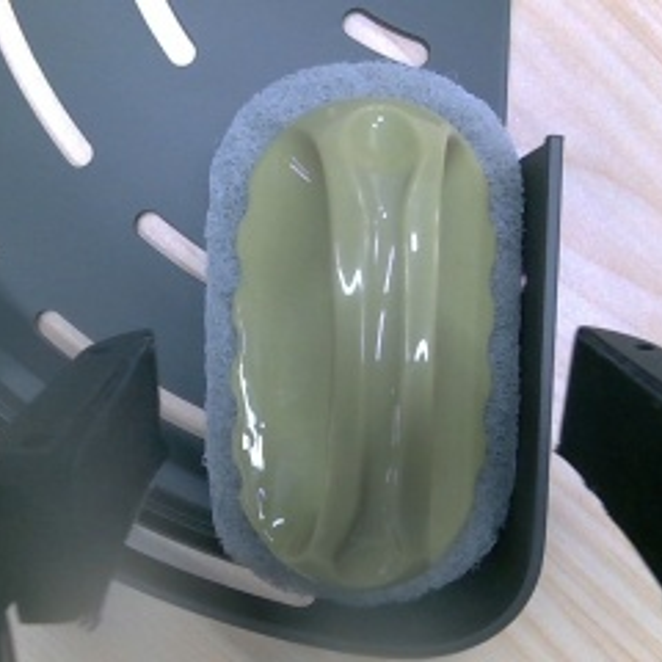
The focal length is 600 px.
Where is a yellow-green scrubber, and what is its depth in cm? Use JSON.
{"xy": [362, 216], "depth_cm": 12.2}
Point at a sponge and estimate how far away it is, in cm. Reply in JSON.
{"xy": [332, 89], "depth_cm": 14.1}
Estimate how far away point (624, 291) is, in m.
0.17
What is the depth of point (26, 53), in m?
0.17
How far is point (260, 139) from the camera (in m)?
0.14
